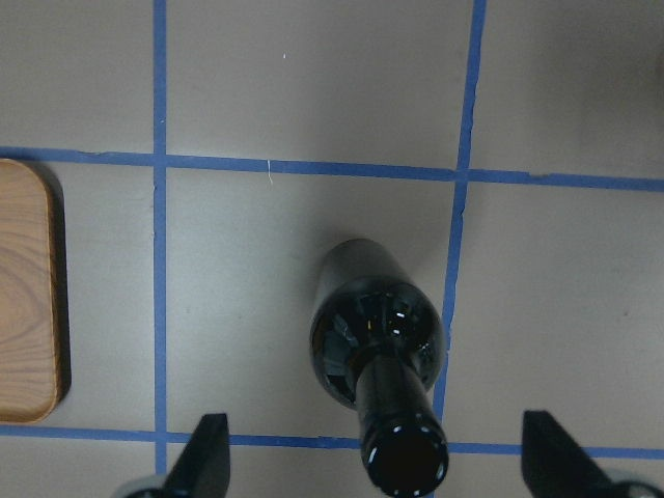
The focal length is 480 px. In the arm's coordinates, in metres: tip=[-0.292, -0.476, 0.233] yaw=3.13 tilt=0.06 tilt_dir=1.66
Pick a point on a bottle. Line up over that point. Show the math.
Bottle: pixel (377, 329)
Spot straight below the gripper: (370, 411)
Error right in the image ≈ 0.008 m
Error up in the image ≈ 0.008 m
Image right, in the arm's axes = (cos(yaw), sin(yaw)) = (cos(3.13), sin(3.13)) = (-1.000, 0.012)
Image up, in the arm's axes = (-sin(yaw), cos(yaw)) = (-0.012, -1.000)
Move = error right * image right + error up * image up = 0.008 * (-1.000, 0.012) + 0.008 * (-0.012, -1.000) = (-0.008, -0.008) m
Target = tip + move = (-0.292, -0.476) + (-0.008, -0.008) = (-0.300, -0.484) m
Distance to move = sqrt((-0.008)^2 + (-0.008)^2) = 0.011 m
Already lined up (within 0.02 m)? 0.011 < 0.02, so yes
